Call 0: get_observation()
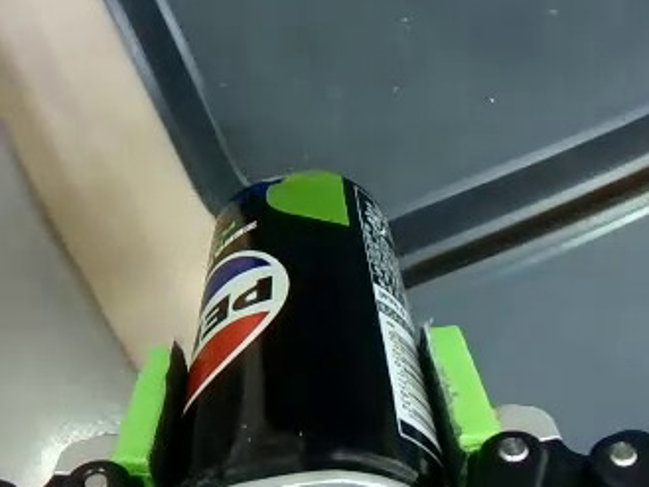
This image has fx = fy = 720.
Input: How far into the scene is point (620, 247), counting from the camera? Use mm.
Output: 280
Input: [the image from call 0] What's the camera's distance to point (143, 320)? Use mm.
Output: 281
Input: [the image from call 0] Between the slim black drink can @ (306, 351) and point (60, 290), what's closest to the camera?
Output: slim black drink can @ (306, 351)
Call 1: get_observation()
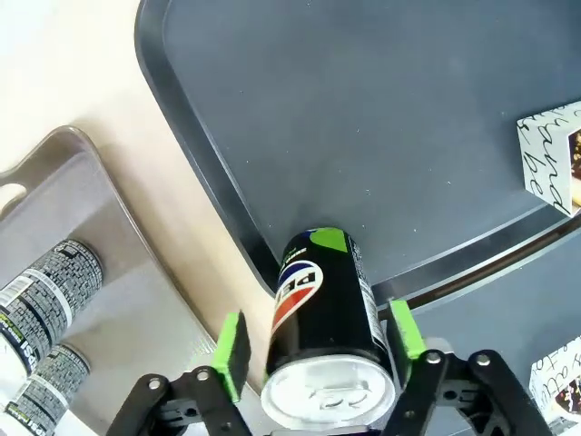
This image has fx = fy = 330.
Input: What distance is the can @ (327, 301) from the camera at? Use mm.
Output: 132
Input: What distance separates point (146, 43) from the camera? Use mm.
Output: 165
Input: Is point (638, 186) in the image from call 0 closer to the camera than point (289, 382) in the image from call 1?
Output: no
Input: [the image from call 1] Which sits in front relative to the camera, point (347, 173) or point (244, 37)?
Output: point (244, 37)
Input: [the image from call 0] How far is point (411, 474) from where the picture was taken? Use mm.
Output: 107
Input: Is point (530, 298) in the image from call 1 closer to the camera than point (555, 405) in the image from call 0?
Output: yes
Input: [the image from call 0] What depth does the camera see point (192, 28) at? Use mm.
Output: 228
